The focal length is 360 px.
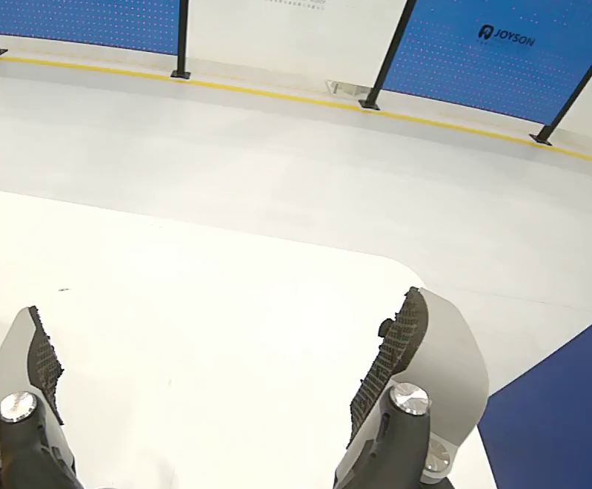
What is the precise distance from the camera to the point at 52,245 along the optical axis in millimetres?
382

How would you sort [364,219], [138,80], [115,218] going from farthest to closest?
[138,80] → [364,219] → [115,218]

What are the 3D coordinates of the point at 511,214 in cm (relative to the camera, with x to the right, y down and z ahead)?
(115.2, -15.1, 220.7)

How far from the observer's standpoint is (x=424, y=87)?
290.2cm

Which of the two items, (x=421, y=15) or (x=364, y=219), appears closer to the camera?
(x=364, y=219)

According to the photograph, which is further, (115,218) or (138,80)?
(138,80)

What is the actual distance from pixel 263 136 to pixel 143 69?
3.712ft

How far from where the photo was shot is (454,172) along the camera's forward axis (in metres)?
2.421

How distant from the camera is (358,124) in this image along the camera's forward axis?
102.83 inches

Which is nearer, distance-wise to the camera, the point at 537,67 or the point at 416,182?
the point at 416,182

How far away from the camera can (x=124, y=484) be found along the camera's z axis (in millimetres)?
238

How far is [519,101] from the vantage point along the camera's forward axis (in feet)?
10.024

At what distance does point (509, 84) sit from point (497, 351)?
2.348 metres

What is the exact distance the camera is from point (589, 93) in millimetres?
2982

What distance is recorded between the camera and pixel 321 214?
67.43 inches

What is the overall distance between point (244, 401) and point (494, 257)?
177.4cm

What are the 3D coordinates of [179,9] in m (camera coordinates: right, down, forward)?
(-0.765, -1.513, 2.348)

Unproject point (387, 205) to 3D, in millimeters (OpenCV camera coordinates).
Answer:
(422, -174, 1915)

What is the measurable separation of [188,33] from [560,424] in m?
2.759

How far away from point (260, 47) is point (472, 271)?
1980 mm

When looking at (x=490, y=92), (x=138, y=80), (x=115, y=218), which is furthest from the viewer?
(x=490, y=92)

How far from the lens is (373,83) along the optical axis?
2842 millimetres

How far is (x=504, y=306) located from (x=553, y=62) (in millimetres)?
2236
